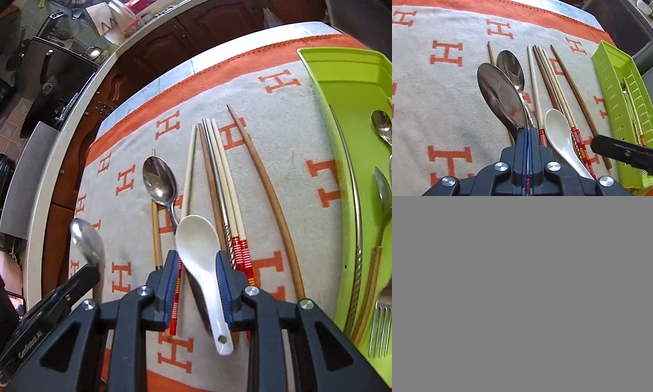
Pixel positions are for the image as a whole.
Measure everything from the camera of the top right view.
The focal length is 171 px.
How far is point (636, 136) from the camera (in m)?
0.275
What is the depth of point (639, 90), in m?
0.331
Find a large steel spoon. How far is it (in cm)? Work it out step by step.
Pixel: (501, 95)
Edge pixels: (490, 108), (516, 90)
Apparent span = √((516 − 490)² + (108 − 90)²) = 32 px
Physical span ≈ 2.6 cm
Depth = focal length × physical span ÷ apparent span = 171 × 2.6 ÷ 32 = 13.9 cm
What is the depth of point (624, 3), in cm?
79.0
